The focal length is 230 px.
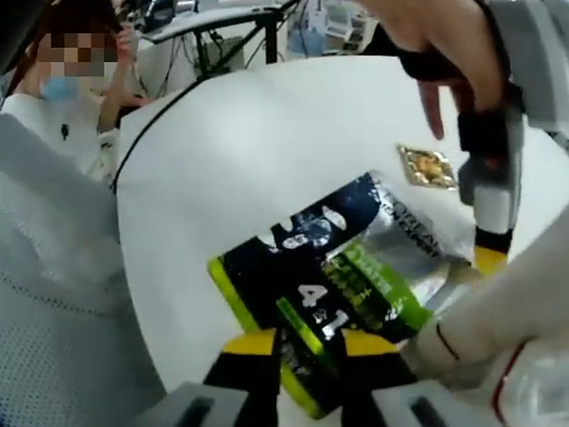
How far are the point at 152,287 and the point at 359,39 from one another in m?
3.290

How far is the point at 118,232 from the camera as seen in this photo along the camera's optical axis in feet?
0.582

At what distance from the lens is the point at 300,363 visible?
0.106 meters

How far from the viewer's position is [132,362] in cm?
10.7

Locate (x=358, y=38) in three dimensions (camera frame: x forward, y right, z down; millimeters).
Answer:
(2265, 860, -2281)

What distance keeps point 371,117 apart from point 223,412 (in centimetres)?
31.0

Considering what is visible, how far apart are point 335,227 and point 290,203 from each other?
40 mm

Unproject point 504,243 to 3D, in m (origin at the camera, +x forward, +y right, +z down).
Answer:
(0.096, 0.134, 0.016)

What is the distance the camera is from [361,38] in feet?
7.342

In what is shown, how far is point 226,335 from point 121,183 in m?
0.199

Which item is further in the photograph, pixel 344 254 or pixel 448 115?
pixel 448 115

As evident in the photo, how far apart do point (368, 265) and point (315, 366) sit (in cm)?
7.1

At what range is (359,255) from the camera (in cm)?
14.4

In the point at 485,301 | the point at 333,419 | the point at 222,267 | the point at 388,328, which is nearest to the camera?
the point at 485,301

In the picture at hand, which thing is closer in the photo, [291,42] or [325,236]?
[325,236]

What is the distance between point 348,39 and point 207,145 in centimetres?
319.7

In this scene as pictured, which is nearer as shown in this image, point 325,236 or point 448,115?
point 325,236

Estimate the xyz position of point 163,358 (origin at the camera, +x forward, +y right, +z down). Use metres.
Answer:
(0.108, -0.077, 0.085)

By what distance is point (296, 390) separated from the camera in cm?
9.7

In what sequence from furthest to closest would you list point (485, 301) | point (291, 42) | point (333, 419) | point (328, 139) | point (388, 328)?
point (291, 42)
point (328, 139)
point (388, 328)
point (333, 419)
point (485, 301)

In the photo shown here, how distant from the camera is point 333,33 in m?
2.381

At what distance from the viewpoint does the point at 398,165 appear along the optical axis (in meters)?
0.205

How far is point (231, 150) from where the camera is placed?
0.224m
